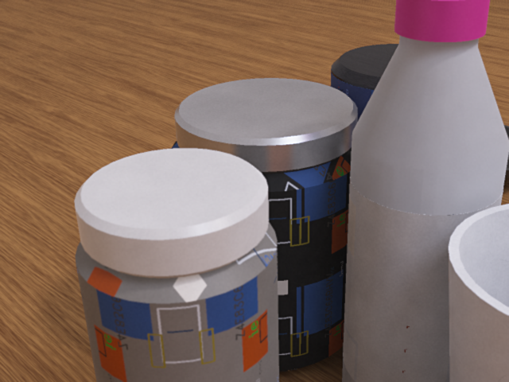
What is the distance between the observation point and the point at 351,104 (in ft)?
0.944

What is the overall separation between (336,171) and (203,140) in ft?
0.179

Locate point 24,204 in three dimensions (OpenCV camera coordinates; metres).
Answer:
(-0.158, 0.009, 0.466)

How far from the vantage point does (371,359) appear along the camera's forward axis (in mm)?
269

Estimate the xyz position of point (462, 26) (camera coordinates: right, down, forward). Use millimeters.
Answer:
(66, -52, 214)

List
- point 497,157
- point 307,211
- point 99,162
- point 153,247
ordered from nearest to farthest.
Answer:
point 153,247
point 497,157
point 307,211
point 99,162

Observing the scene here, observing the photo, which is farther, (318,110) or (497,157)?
(318,110)

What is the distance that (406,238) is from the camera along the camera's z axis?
0.237 meters

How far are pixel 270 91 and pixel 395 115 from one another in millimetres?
90

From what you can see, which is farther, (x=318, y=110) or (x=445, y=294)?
(x=318, y=110)

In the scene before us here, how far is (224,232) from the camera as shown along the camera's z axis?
0.177 m

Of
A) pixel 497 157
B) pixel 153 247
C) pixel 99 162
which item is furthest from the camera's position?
pixel 99 162

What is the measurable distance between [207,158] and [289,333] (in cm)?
11.4

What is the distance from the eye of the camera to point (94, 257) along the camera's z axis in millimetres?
184

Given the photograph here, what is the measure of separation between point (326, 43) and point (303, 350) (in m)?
0.572

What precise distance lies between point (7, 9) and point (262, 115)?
2.904ft

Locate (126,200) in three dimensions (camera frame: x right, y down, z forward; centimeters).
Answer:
(-3.5, 0.3, 18.7)

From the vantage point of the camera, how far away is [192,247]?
0.571 feet

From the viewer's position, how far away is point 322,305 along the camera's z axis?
11.59 inches

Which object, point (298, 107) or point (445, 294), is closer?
point (445, 294)

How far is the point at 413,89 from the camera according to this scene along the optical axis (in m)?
0.224

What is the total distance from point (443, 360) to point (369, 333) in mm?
29

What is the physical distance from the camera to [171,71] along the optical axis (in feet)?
2.394
